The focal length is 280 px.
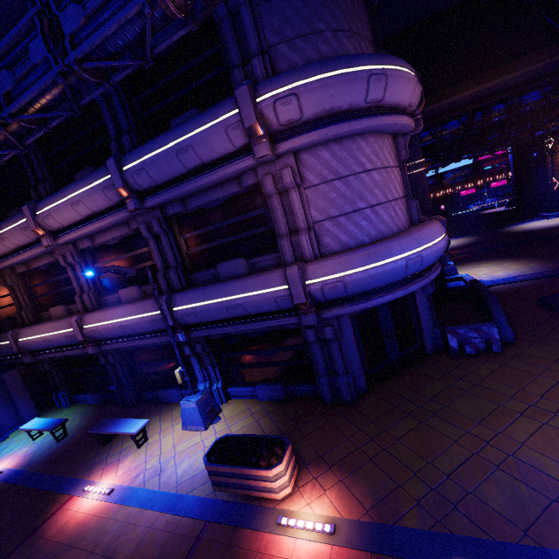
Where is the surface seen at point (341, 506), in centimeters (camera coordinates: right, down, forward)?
(127, 469, 578)

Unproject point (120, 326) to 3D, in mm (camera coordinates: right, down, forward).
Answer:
(-6033, 1769, 10578)

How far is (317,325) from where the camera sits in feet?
28.3

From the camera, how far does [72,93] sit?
21.4 feet

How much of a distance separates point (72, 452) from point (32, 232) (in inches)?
340

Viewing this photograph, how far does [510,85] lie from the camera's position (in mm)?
13133

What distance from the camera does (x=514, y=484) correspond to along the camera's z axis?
208 inches

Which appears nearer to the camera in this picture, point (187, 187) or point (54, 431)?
point (187, 187)

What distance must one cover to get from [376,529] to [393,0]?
15980mm

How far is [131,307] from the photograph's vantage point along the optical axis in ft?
34.0

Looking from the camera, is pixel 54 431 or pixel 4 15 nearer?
pixel 4 15

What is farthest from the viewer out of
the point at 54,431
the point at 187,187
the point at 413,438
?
the point at 54,431

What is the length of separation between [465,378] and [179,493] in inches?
341

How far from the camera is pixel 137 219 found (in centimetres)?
1002

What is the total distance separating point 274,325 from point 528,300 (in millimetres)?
11372

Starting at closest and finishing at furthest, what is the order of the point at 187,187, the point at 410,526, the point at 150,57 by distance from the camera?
the point at 410,526 → the point at 150,57 → the point at 187,187

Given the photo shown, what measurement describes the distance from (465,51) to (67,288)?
20533mm

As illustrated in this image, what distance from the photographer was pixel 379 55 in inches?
275

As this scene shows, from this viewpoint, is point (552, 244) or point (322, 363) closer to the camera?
point (322, 363)

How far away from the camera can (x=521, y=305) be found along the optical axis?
1182 centimetres

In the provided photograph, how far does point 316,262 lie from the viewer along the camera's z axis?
7609 mm

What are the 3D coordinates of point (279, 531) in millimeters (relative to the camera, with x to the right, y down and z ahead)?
(9, 5064, 5617)

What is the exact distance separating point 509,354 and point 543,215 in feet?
86.4
